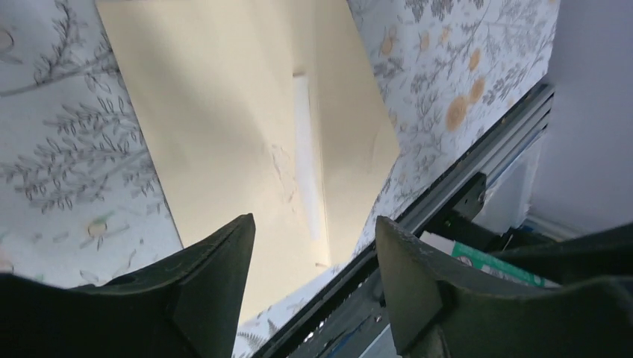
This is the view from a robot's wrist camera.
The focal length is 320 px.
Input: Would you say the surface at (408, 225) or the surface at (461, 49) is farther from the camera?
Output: The surface at (408, 225)
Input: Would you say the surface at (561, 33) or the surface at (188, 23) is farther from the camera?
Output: The surface at (561, 33)
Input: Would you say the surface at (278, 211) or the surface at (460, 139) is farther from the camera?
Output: The surface at (460, 139)
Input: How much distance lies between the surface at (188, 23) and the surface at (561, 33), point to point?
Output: About 52.8 centimetres
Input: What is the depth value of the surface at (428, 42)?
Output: About 27.0 centimetres
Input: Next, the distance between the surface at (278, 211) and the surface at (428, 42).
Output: About 19.0 centimetres
